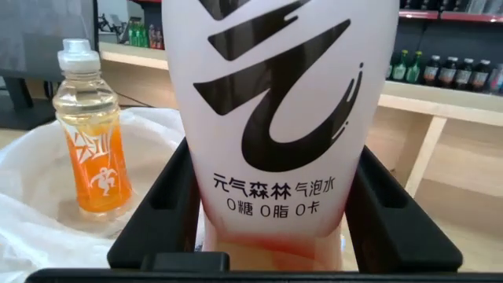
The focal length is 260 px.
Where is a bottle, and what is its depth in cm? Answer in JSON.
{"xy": [84, 101], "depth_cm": 29.4}
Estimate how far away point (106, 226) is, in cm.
34.8
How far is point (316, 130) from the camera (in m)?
0.069
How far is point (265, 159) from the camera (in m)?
0.072
